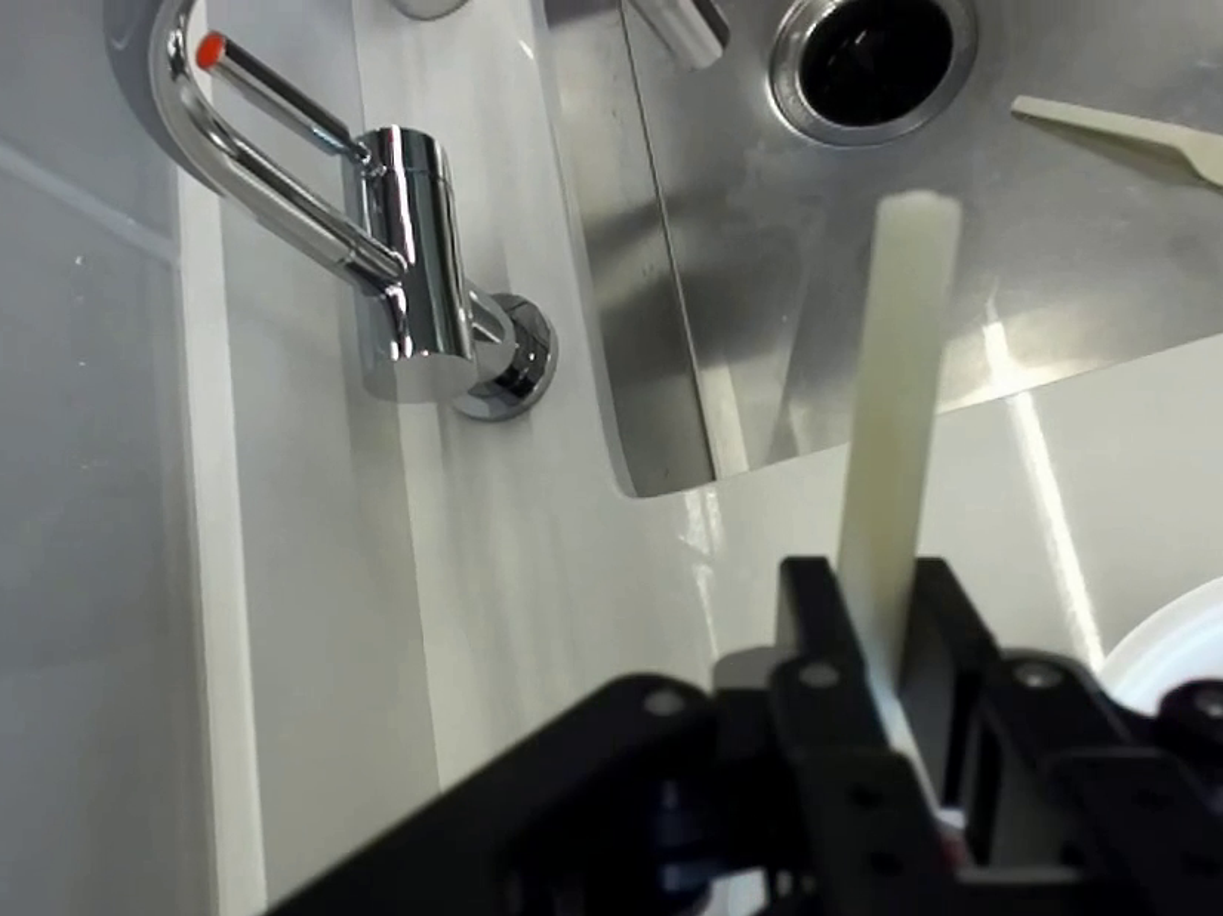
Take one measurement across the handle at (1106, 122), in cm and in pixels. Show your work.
True span ≈ 8.5 cm
Edges: (1013, 103), (1179, 137)
Span in the image = √((1179 − 1013)² + (137 − 103)²) = 169 px
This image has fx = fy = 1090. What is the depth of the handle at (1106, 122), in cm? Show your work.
Distance from the camera = focal length × true span ÷ span in the image = 1090 × 8.5 ÷ 169 = 54.8 cm
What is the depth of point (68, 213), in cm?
33.9
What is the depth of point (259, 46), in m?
0.444
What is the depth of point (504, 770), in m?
0.108
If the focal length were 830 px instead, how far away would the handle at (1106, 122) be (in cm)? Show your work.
Distance from the camera = focal length × true span ÷ span in the image = 830 × 8.5 ÷ 169 = 41.7 cm
